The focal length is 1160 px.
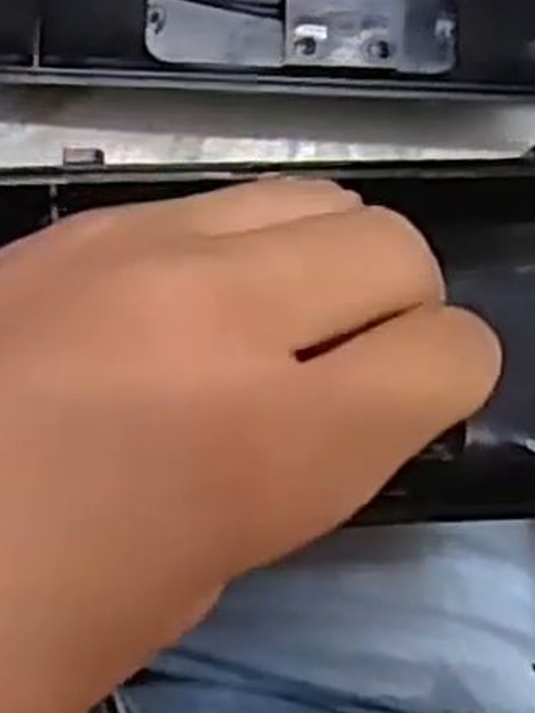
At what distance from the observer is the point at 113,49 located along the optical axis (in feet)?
0.724

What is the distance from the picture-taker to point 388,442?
0.169 metres

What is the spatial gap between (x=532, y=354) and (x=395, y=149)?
5.0 centimetres

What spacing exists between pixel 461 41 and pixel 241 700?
251mm

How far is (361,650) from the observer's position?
429 mm

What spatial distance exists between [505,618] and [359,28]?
30.5 centimetres

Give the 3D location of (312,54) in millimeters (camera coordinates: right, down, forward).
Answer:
(9, -58, 218)

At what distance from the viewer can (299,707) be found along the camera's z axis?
0.399 m

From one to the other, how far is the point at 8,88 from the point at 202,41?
0.129 feet

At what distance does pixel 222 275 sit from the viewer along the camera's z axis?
15.5cm

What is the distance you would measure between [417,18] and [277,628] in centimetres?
26.4

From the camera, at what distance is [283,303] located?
15.9 centimetres

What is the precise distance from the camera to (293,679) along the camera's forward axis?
1.381 feet

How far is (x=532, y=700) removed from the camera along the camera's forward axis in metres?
0.454

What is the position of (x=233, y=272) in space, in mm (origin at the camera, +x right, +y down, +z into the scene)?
(-5, -12, 156)

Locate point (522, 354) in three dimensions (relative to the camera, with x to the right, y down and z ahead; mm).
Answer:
(52, -1, 238)

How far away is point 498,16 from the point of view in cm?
22.6
